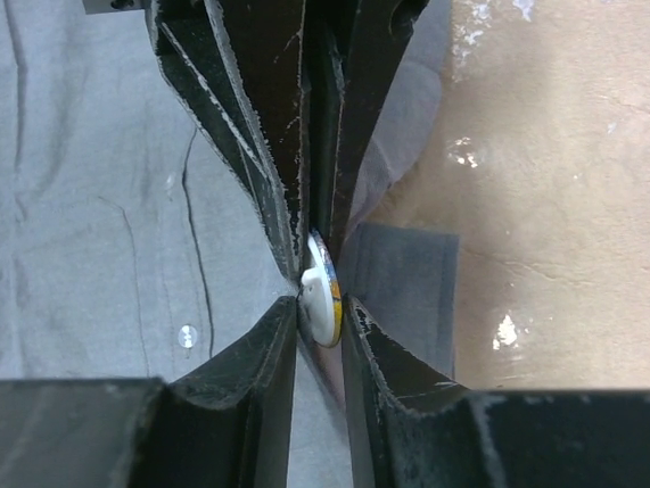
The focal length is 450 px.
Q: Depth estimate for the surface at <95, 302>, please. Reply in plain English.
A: 284 mm.
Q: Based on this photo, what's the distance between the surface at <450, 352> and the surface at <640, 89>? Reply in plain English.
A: Estimated: 154 mm.
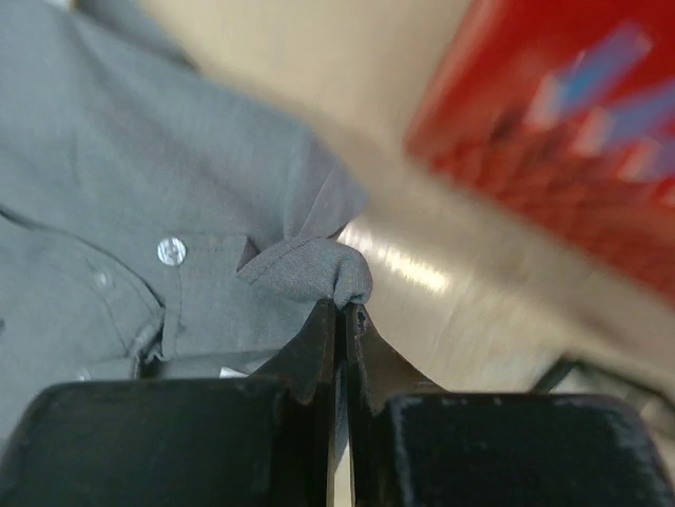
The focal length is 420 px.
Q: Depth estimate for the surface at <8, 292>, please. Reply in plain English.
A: 194 mm.
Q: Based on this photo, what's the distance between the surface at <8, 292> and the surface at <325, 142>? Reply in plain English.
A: Estimated: 186 mm.
